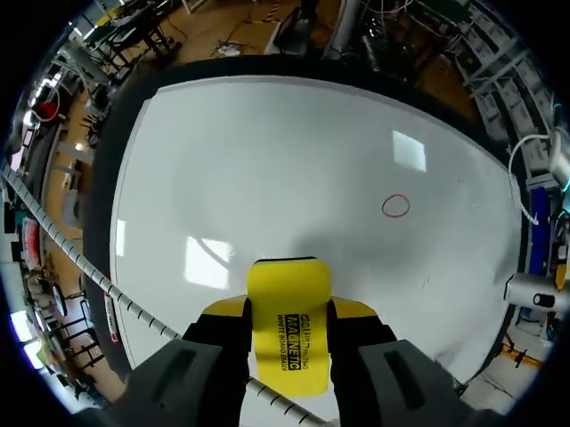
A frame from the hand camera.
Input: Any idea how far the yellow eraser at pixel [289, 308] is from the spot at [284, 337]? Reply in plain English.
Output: The estimated distance from the spot at [284, 337] to the yellow eraser at pixel [289, 308] is 19 millimetres.
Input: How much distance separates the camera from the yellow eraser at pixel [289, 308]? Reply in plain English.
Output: Seen from the camera, the yellow eraser at pixel [289, 308] lies at a depth of 93 millimetres.
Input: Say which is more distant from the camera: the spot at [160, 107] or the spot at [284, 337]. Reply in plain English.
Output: Comparing the spot at [284, 337] and the spot at [160, 107], the more distant object is the spot at [160, 107].
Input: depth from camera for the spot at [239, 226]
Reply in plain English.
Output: The depth of the spot at [239, 226] is 189 millimetres.
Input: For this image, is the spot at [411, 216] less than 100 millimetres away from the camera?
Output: No.
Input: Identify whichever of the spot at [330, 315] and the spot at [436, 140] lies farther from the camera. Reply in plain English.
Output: From the camera's viewpoint, the farther of the spot at [330, 315] and the spot at [436, 140] is the spot at [436, 140].
